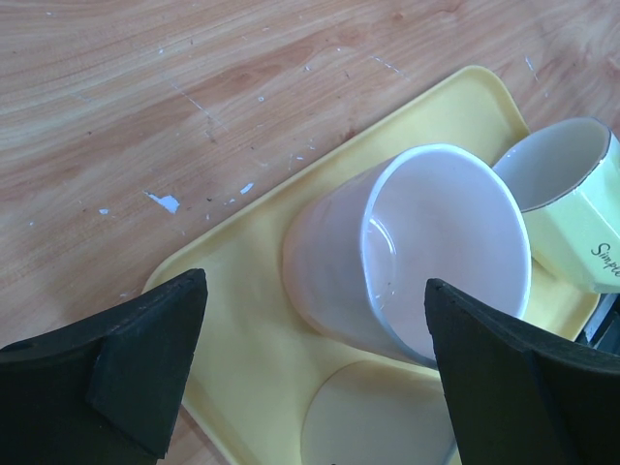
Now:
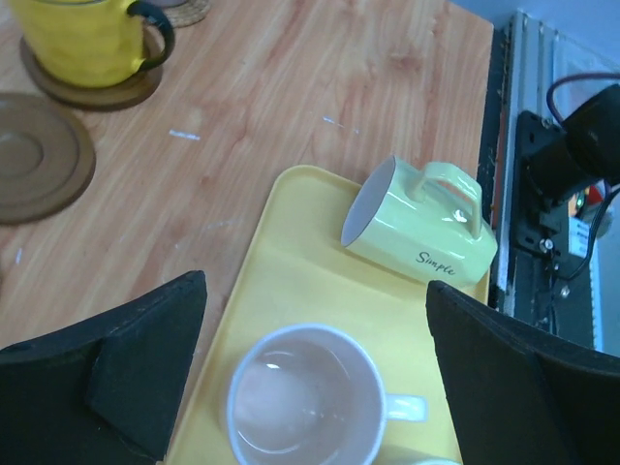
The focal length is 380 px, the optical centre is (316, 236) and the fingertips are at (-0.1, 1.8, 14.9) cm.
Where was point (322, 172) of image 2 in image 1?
[505, 95]
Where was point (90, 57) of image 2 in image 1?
out of view
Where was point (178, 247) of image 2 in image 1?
[340, 51]
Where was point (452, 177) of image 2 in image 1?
out of view
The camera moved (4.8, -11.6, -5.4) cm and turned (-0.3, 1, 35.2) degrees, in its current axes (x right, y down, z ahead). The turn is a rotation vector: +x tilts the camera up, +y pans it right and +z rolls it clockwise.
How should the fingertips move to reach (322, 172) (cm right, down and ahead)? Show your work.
Same point in image 1: (505, 95)
Lens distortion: small
Without the rotation = (505, 95) rotated by (0.3, -1, -35.2) degrees = (382, 13)
Parallax in y = 13 − 172 = -159 px
Pixels from centre = 13 − 236 = -223 px
Depth = (focal length × move down − pixels from centre × move ahead) ÷ parallax = (380 × (-11.6) − (-223) × (-5.4)) ÷ (-159) = (-4408 − 1204.2) ÷ (-159) = -5612.2 ÷ (-159) = 35.3 cm
Right of the camera = (x − centre x) × depth ÷ focal length = (322 − 316) × 35.3 ÷ 380 = 0.6 cm
Down from the camera = (y − centre y) × depth ÷ focal length = (172 − 236) × 35.3 ÷ 380 = -5.9 cm
From the fingertips = (right, down, depth) − fingertips = (0.6, -5.9, 35.3) − (-0.1, 1.8, 14.9) = (0.7, -7.7, 20.4) cm
Between the fingers? no
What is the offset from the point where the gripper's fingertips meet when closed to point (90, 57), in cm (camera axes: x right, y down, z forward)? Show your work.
Same point in image 1: out of view, so can't triangulate
Depth by eye ≈ 28.3 cm
Right of the camera ≈ -17.1 cm
Down from the camera ≈ -13.5 cm
From the fingertips = (right, down, depth) − fingertips = (-17.1, -13.5, 28.3) − (-0.1, 1.8, 14.9) = (-17.0, -15.3, 13.4) cm
Between the fingers? no
